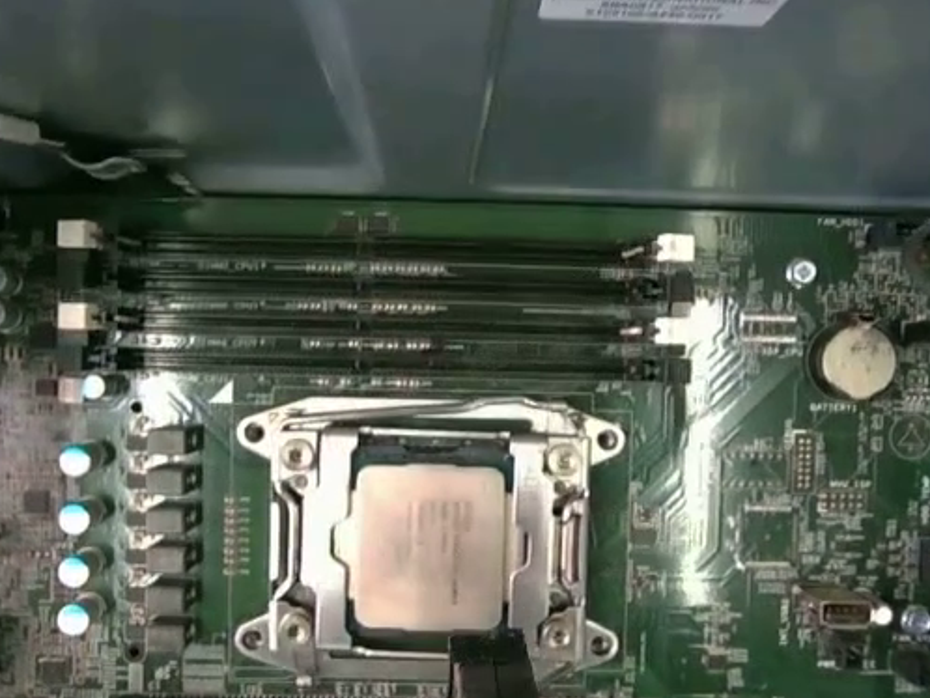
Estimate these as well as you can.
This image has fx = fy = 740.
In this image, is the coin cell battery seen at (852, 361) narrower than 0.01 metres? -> no
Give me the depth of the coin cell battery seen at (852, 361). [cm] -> 19.5
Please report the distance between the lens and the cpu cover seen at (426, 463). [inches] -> 7.6
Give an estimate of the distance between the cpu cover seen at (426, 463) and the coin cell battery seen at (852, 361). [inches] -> 4.6
